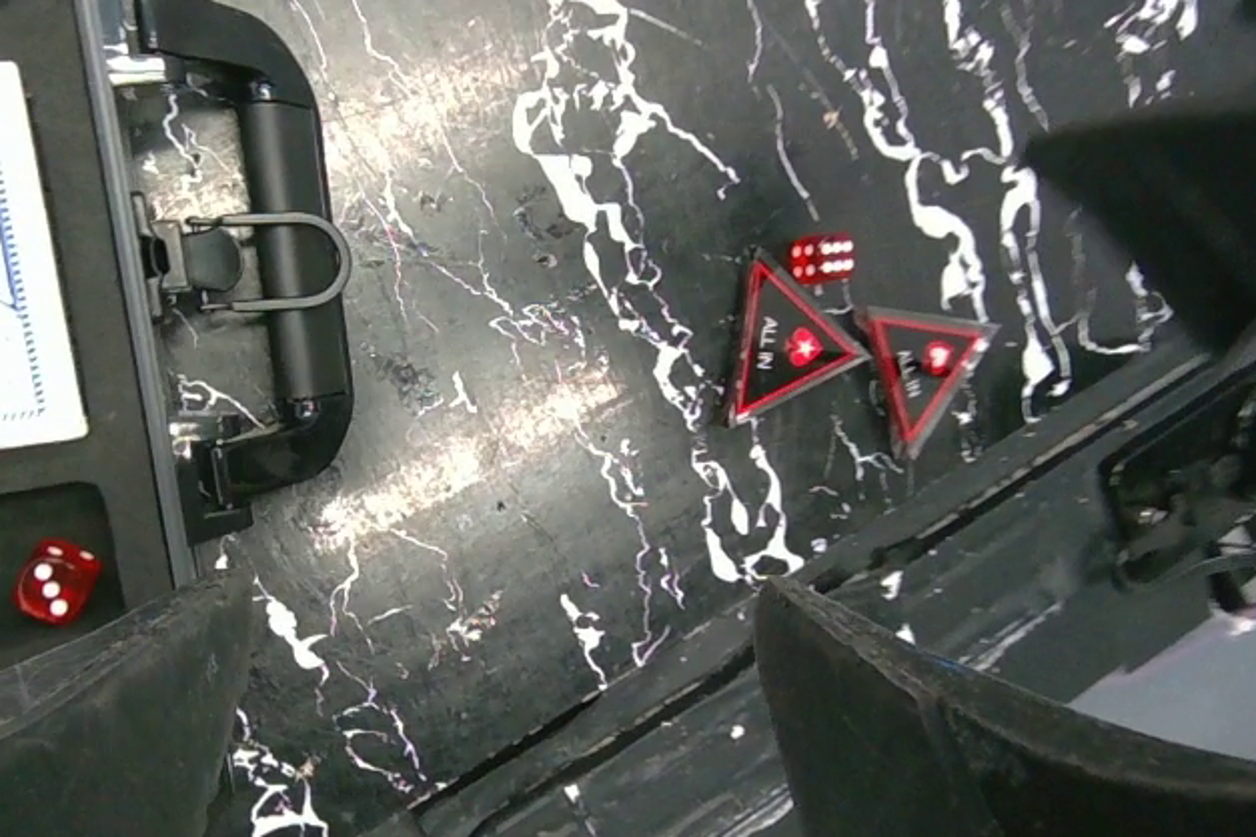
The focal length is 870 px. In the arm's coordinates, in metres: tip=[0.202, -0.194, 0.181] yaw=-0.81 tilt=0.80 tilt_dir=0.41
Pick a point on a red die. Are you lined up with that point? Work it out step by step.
Red die: at (59, 575)
Going straight down, the gripper lands at: (349, 479)
Gap right in the image ≈ -0.087 m
Gap up in the image ≈ -0.017 m
Image right, in the arm's axes = (cos(yaw), sin(yaw)) = (cos(-0.81), sin(-0.81)) = (0.689, -0.724)
Image up, in the arm's axes = (-sin(yaw), cos(yaw)) = (0.724, 0.689)
Move = gap right * image right + gap up * image up = -0.087 * (0.689, -0.724) + (-0.017) * (0.724, 0.689) = (-0.072, 0.051) m
Goal = tip + move = (0.202, -0.194) + (-0.072, 0.051) = (0.130, -0.143) m
Length of the move = sqrt((-0.072)^2 + 0.051^2) = 0.088 m
Lined up (within 0.02 m)? 0.088 >= 0.02, so no
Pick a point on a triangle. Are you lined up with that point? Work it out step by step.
Triangle: at (802, 351)
Going straight down, the gripper lands at: (349, 479)
Gap right in the image ≈ 0.176 m
Gap up in the image ≈ 0.045 m
Image right, in the arm's axes = (cos(yaw), sin(yaw)) = (cos(-0.81), sin(-0.81)) = (0.689, -0.724)
Image up, in the arm's axes = (-sin(yaw), cos(yaw)) = (0.724, 0.689)
Move = gap right * image right + gap up * image up = 0.176 * (0.689, -0.724) + 0.045 * (0.724, 0.689) = (0.154, -0.096) m
Goal = tip + move = (0.202, -0.194) + (0.154, -0.096) = (0.356, -0.290) m
Length of the move = sqrt(0.154^2 + (-0.096)^2) = 0.181 m
Lined up (within 0.02 m)? 0.181 >= 0.02, so no
